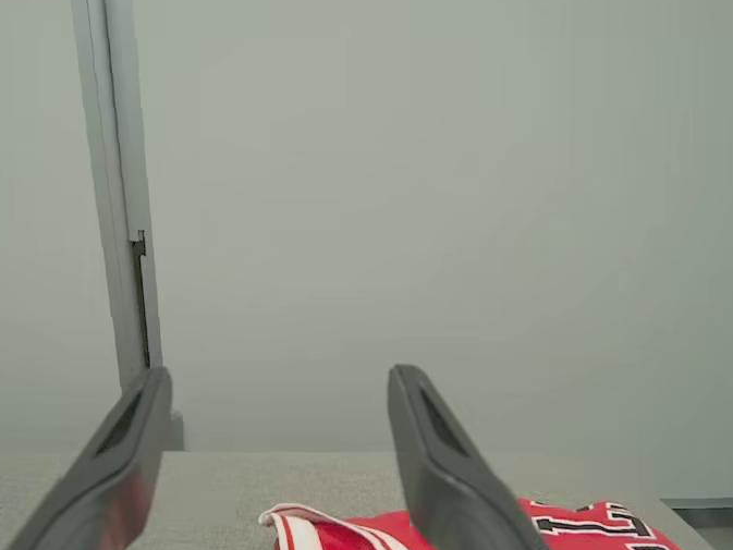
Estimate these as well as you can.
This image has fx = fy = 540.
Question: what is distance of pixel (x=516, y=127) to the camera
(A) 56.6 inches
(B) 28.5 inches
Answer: B

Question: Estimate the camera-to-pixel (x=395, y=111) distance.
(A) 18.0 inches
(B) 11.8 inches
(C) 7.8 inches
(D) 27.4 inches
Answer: D

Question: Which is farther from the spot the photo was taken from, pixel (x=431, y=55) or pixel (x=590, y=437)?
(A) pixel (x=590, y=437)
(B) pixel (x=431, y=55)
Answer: A

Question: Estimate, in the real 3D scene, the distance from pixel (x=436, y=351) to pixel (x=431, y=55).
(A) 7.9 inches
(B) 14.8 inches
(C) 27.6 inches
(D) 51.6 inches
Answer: B

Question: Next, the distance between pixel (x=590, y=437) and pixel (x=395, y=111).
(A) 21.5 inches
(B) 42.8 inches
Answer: A

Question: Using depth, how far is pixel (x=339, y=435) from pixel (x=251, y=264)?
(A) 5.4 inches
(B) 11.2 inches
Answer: B

